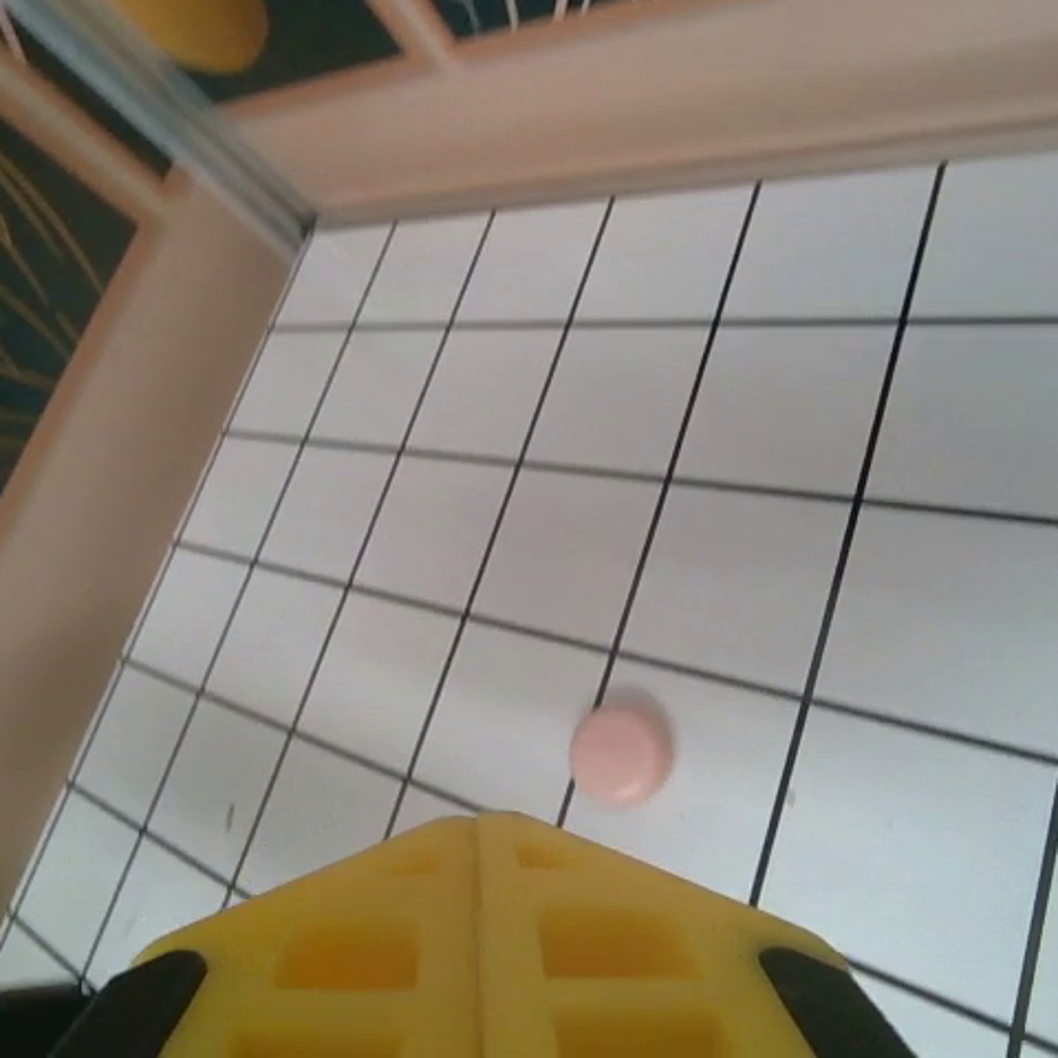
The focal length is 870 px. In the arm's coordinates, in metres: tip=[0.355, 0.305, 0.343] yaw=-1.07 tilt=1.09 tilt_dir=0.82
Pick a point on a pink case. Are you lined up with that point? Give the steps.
Pink case: at (620, 752)
Going straight down, the gripper lands at: (924, 987)
Gap right in the picture ≈ -0.104 m
Gap up in the picture ≈ 0.105 m
Picture right, in the arm's axes = (cos(yaw), sin(yaw)) = (cos(-1.07), sin(-1.07)) = (0.480, -0.877)
Picture up, in the arm's axes = (-sin(yaw), cos(yaw)) = (0.877, 0.480)
Move = gap right × picture right + gap up × picture up = -0.104 × (0.480, -0.877) + 0.105 × (0.877, 0.480) = (0.042, 0.142) m
Target = tip + move = (0.355, 0.305) + (0.042, 0.142) = (0.397, 0.447) m
Distance to move = √(0.042² + 0.142²) = 0.148 m
Lined up (within 0.02 m)? 0.148 ≥ 0.02, so no
